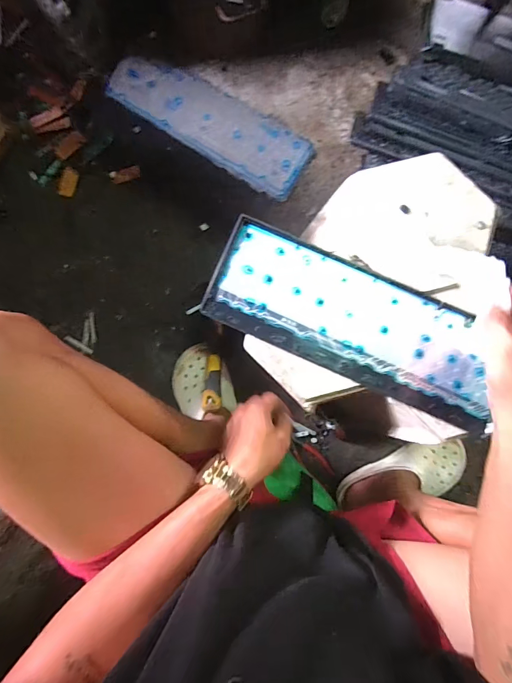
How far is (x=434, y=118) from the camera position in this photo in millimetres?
685

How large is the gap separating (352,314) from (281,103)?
0.534 m

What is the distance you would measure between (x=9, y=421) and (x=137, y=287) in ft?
1.500

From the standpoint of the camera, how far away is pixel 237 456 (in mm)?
415

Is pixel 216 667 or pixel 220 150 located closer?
pixel 216 667

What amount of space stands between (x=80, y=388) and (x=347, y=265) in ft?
1.165

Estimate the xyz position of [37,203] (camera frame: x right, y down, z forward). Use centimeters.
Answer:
(-44.0, -27.8, 73.8)

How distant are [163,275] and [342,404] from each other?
44.7 centimetres

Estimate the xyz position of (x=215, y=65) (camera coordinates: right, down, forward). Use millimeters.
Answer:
(-86, -586, 778)

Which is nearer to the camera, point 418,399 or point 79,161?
point 418,399

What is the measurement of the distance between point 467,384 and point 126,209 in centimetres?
68.5

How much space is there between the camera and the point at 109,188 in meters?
0.749

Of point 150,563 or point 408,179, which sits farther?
point 408,179

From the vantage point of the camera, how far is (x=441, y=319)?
483 millimetres

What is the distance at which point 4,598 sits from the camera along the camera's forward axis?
59.7 cm

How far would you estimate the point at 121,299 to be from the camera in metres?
0.736

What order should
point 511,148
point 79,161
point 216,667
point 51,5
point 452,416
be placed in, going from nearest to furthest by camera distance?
point 216,667
point 452,416
point 51,5
point 511,148
point 79,161

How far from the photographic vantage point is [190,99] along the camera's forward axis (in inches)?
29.79

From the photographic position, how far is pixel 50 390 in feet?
1.148

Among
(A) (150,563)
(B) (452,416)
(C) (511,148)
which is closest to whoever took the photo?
(A) (150,563)

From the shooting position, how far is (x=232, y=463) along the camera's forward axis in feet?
1.347

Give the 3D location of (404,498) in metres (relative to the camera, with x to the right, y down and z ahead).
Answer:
(0.244, 0.258, 0.604)

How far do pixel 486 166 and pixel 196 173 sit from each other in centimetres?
55.9
